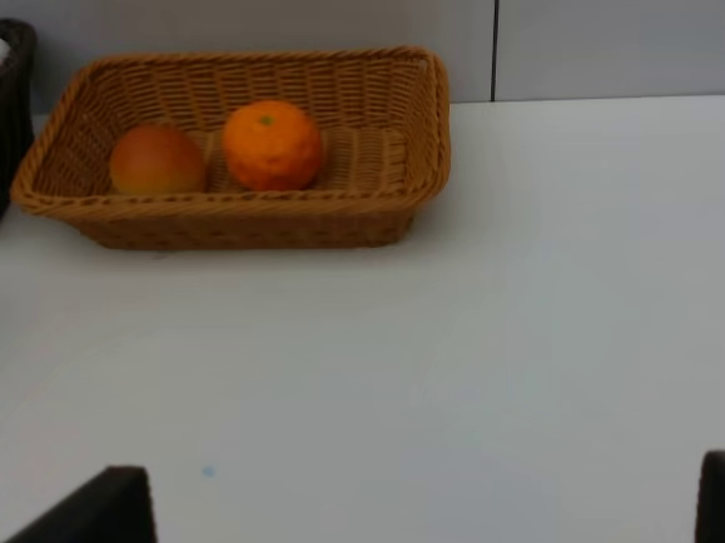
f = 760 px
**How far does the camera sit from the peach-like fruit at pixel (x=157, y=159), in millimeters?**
~551 mm

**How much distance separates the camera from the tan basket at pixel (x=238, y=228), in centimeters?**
~53.4 cm

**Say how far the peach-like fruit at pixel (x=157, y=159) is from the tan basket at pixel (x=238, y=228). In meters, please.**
~0.081 m

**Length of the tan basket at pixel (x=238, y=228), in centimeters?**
~30.6 cm

